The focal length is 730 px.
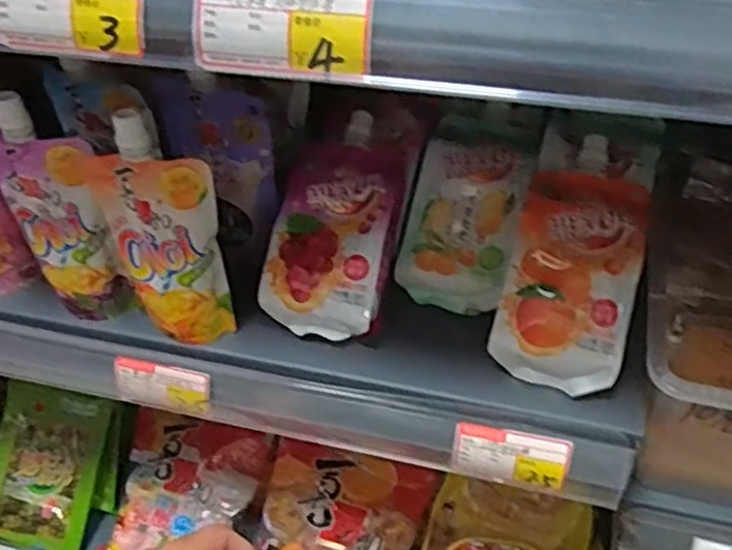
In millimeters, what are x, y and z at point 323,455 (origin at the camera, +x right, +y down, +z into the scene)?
(-46, 192, 775)

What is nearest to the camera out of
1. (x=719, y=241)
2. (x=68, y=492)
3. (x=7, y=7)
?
(x=7, y=7)

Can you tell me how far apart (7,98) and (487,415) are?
359 mm

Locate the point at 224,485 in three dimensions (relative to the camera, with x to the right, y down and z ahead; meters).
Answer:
(-0.155, 0.231, 0.799)

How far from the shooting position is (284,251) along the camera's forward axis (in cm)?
50.3

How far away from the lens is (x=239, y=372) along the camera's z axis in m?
0.51

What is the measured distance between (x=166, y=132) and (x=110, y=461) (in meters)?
0.47

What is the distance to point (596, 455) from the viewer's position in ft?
1.52

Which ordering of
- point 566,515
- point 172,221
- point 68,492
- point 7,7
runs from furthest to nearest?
point 68,492 > point 566,515 > point 172,221 > point 7,7

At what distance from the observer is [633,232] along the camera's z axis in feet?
1.52

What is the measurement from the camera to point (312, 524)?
75.2 cm

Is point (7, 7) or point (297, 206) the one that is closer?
point (7, 7)

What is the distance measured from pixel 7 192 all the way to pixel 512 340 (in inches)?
13.54

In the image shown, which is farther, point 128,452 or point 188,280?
point 128,452

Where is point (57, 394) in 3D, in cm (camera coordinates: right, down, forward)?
(-36.0, 13.9, 84.9)

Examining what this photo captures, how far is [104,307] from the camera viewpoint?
539mm

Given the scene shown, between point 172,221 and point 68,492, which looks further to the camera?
point 68,492

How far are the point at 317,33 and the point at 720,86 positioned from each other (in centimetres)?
14.6

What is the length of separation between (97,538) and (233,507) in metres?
0.17

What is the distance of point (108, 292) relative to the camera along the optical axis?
0.53 metres

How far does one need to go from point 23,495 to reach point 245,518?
0.872 ft

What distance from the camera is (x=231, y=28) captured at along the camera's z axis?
0.29 m

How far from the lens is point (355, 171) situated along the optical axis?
52.1 centimetres
